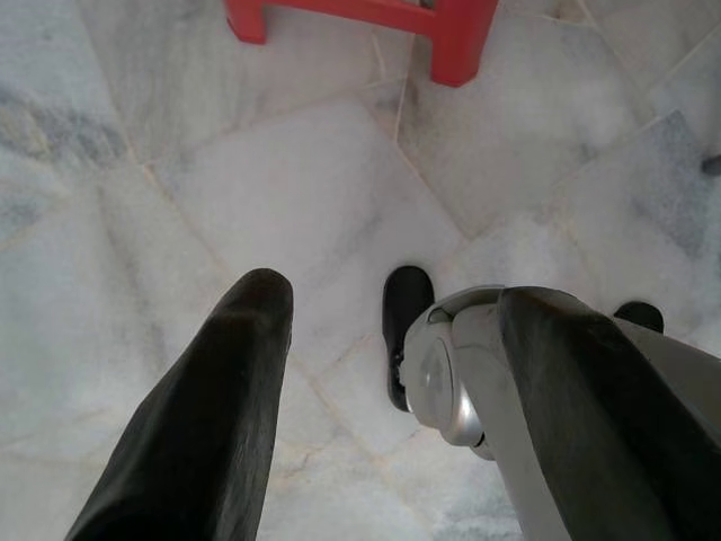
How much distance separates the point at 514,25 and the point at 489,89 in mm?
94

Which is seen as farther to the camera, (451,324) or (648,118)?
(648,118)

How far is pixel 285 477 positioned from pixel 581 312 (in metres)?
0.652

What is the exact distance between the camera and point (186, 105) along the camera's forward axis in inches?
24.69

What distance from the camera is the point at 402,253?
631 millimetres

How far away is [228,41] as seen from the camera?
0.623 metres

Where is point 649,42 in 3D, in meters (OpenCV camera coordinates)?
(0.391, -0.312, 0.620)

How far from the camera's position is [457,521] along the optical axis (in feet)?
2.110

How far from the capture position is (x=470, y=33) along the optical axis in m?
0.497

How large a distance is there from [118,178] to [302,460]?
47.1 centimetres

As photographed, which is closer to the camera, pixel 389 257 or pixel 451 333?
pixel 451 333

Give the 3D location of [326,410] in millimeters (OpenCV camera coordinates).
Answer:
(-53, 197, 641)

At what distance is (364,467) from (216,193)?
17.11 inches

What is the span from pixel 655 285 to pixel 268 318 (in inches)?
27.41

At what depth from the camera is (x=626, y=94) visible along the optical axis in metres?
0.624

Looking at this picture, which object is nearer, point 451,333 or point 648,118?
point 451,333

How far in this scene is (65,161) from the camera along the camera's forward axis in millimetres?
636

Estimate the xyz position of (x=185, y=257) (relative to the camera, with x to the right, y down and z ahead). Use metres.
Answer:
(-0.249, -0.018, 0.636)

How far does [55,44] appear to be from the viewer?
63.0cm

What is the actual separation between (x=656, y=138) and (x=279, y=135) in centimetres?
51.8

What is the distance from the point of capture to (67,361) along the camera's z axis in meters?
0.651
